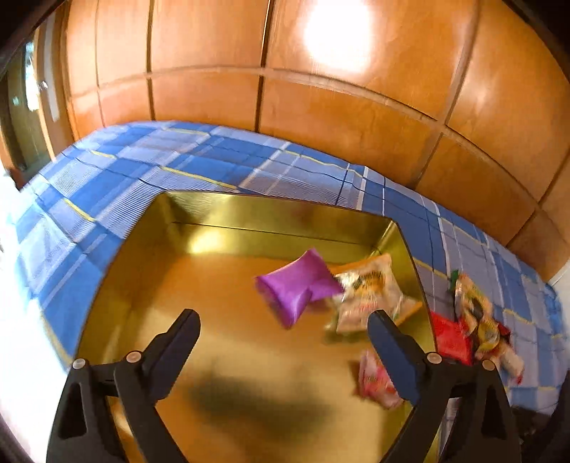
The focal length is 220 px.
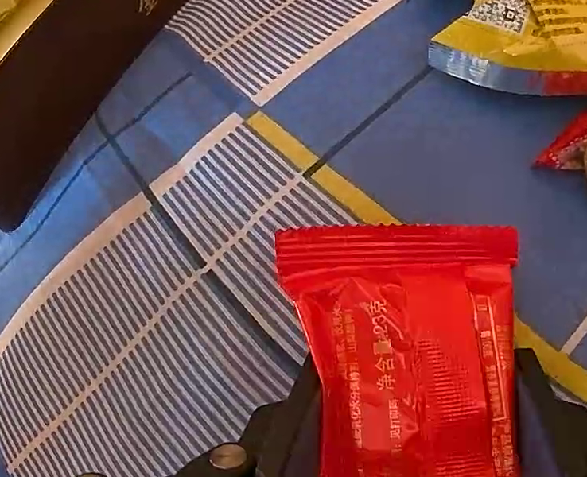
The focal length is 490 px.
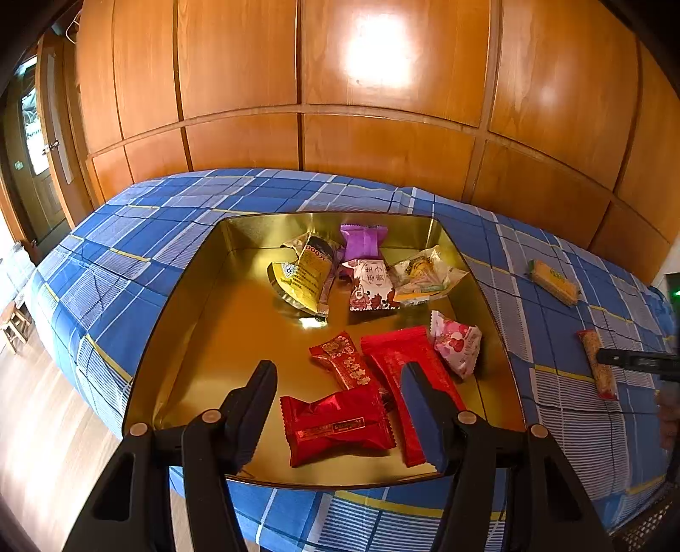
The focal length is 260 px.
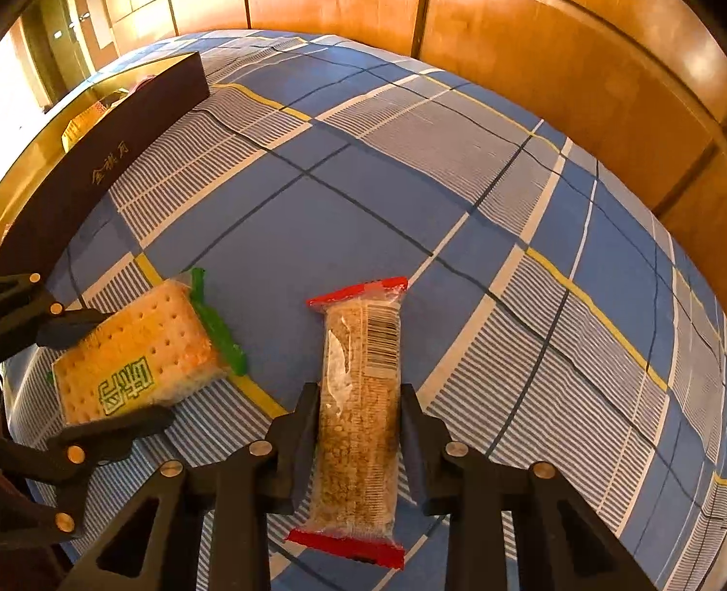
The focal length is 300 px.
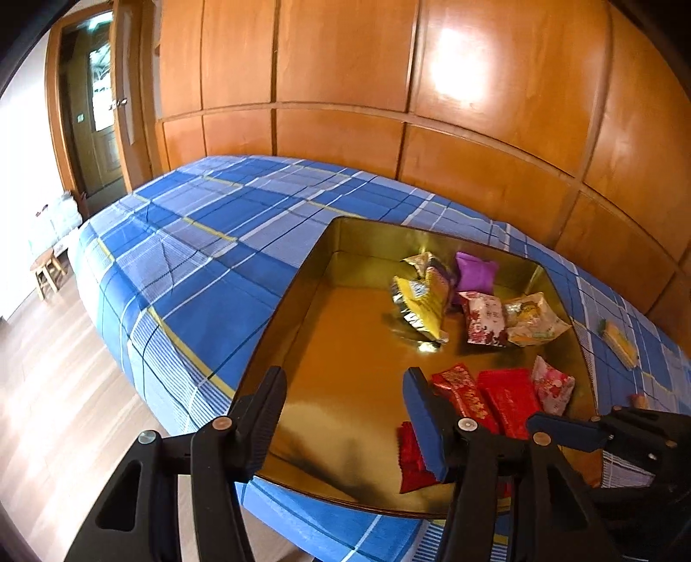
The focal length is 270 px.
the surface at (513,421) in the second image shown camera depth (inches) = 3.7
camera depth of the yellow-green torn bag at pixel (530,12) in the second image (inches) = 4.7
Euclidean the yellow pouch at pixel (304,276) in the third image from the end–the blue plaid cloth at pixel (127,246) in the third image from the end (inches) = 14.9
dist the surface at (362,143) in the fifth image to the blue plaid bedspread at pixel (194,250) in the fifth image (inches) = 17.7
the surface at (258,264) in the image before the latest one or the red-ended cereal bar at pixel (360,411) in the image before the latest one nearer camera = red-ended cereal bar at pixel (360,411) in the image before the latest one
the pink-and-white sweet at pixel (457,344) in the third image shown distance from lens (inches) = 7.7
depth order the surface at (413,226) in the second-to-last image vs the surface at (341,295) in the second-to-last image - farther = surface at (413,226) in the second-to-last image
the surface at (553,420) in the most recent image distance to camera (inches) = 4.3
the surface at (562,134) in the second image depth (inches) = 5.1
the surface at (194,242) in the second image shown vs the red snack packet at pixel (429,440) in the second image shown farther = surface at (194,242) in the second image shown
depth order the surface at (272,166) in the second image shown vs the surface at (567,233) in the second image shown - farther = surface at (272,166) in the second image shown
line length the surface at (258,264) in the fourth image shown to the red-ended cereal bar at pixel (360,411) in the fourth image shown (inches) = 3.5
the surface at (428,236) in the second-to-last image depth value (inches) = 6.3
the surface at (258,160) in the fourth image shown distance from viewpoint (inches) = 7.0
